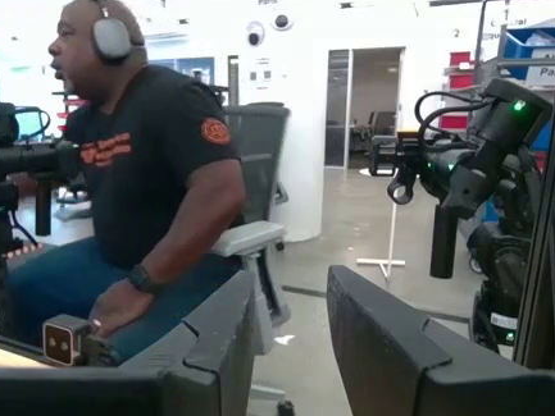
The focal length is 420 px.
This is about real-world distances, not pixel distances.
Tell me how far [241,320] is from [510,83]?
1.653 feet

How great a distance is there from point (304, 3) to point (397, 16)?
1.676m

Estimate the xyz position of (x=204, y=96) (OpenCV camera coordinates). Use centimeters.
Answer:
(-12.7, -19.3, 71.5)

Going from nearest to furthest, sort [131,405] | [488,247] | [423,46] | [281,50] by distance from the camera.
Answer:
1. [131,405]
2. [488,247]
3. [281,50]
4. [423,46]

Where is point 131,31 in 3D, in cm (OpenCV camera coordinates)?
(-27.8, -33.6, 77.4)

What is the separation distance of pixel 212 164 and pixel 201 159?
0.071 ft

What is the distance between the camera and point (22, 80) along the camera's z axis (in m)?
4.192

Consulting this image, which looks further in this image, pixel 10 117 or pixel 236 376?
pixel 10 117

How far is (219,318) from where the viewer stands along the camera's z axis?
73 mm

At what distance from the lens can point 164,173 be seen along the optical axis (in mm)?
728

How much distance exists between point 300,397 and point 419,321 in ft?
4.924

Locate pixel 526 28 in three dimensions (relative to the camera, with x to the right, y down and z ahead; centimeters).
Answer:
(159.0, -115.0, 273.5)

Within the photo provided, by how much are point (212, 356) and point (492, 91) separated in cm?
51.3

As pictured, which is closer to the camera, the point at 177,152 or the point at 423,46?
the point at 177,152

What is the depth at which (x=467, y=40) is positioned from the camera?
3.764 metres

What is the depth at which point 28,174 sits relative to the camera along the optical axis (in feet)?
2.481

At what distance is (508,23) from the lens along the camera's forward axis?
263.4 cm

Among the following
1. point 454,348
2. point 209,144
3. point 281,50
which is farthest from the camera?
point 281,50

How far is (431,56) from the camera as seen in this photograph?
3840 mm

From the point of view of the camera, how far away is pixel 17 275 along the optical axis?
84.5 cm

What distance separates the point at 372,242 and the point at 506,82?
2542 millimetres

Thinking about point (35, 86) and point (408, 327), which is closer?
point (408, 327)

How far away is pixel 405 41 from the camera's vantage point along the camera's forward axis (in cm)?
385.7
